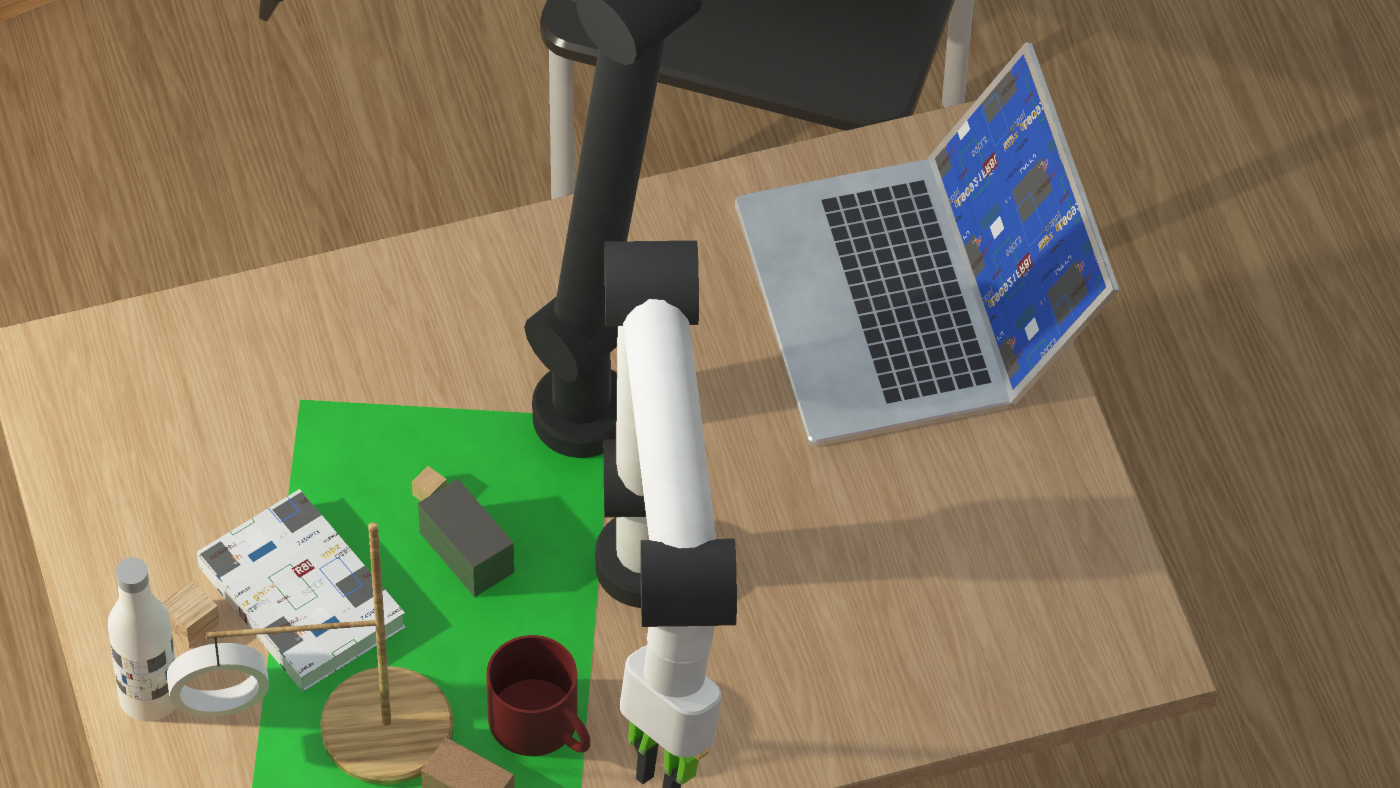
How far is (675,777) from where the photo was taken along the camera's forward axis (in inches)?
191.23

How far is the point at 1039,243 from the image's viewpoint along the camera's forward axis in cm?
547.3

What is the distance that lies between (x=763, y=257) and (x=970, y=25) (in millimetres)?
994

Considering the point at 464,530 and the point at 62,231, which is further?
the point at 62,231

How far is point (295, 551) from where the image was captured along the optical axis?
5.356 m

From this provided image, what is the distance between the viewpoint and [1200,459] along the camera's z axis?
6.342 m

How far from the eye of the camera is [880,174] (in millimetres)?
5645

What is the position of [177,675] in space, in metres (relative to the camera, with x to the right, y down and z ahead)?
(-0.499, 0.269, 5.145)

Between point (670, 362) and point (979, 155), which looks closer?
point (670, 362)

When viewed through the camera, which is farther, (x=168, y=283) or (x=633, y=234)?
(x=168, y=283)

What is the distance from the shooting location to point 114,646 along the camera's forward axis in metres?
5.182

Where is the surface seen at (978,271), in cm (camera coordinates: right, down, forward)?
(28.8, -12.6, 555.8)

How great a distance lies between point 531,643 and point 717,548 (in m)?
0.584

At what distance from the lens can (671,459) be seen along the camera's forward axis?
4726mm

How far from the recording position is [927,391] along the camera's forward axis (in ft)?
18.017

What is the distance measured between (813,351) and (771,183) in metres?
0.226

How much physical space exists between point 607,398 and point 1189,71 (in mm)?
1474

